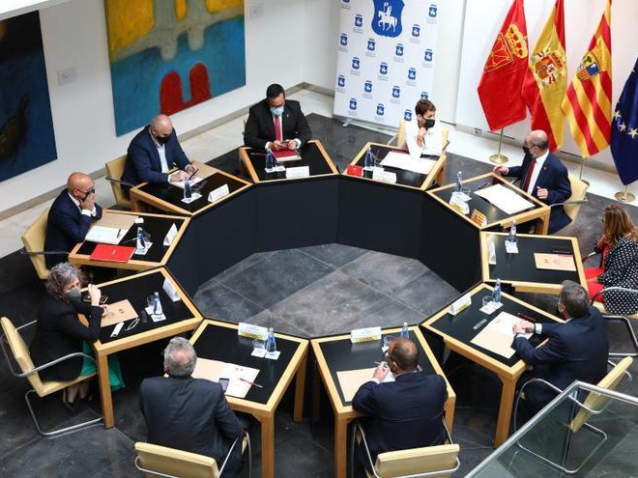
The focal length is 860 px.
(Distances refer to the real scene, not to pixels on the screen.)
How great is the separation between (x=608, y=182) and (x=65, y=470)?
22.0ft

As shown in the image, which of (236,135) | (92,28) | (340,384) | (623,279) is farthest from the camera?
(236,135)

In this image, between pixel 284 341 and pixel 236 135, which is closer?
pixel 284 341

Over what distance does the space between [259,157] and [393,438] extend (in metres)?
3.88

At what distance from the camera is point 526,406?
19.5 feet

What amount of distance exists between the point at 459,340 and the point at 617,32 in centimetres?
490

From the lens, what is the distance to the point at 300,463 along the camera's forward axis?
19.2 feet

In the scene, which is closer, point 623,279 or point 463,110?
point 623,279

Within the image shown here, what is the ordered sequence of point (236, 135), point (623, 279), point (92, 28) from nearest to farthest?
point (623, 279), point (92, 28), point (236, 135)

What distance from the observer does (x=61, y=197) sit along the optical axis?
22.5 feet

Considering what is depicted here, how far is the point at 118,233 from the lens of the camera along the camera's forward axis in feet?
22.9

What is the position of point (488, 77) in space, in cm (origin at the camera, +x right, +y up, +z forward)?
(198, 188, 1001)

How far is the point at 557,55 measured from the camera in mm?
9336

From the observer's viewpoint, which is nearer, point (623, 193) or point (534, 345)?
point (534, 345)

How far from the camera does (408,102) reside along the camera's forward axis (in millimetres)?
10578

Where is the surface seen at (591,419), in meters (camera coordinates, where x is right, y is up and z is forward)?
(1.71, -1.13, 5.39)

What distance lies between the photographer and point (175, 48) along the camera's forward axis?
31.9 ft

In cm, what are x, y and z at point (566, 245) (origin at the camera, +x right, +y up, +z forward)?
(202, -6, 699)

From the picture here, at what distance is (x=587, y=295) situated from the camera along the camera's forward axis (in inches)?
221

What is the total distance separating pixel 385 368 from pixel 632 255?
239cm

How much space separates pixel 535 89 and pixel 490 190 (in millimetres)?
2490

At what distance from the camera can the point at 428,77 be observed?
10.4m

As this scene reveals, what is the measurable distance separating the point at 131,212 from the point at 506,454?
154 inches
